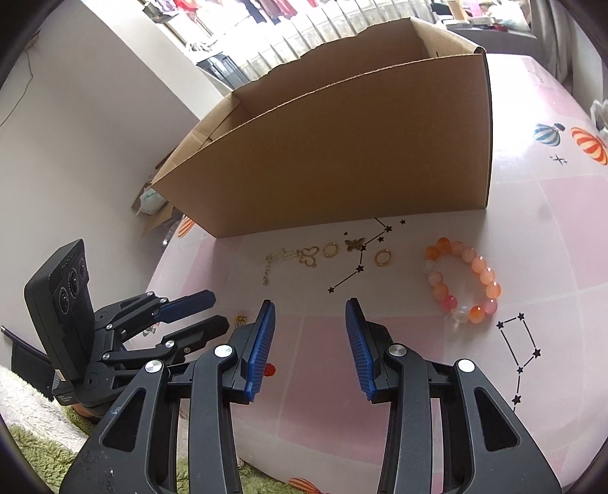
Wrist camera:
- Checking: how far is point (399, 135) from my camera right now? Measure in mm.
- Approximately 101 mm
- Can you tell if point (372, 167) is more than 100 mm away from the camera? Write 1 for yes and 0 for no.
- 1
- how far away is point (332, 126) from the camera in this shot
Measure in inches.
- Approximately 4.2 in
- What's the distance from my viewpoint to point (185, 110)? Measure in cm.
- Approximately 81.9 cm
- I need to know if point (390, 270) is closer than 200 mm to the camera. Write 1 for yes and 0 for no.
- 1
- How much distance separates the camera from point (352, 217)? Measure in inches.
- Approximately 7.1 in
